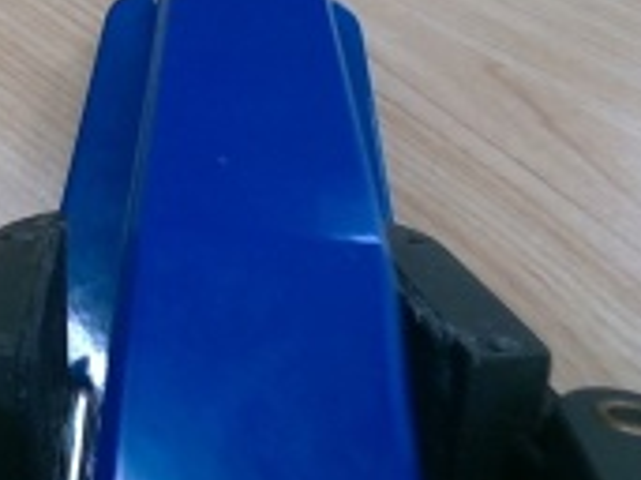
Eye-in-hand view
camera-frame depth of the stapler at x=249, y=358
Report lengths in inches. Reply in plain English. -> Along the camera's viewing axis, the stapler at x=249, y=358 is 2.8 inches out.
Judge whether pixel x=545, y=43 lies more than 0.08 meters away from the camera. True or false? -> true
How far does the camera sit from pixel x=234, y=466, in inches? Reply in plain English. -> Pixel x=234, y=466 appears at a camera distance of 2.5 inches.
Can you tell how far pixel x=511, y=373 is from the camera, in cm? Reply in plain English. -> Pixel x=511, y=373 sits 7.5 centimeters from the camera.
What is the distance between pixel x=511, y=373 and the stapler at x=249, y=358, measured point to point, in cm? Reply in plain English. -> The direct distance between pixel x=511, y=373 and the stapler at x=249, y=358 works out to 2.3 centimeters.
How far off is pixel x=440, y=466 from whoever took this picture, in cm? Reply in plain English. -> The z-distance from the camera to pixel x=440, y=466 is 7.8 centimeters.
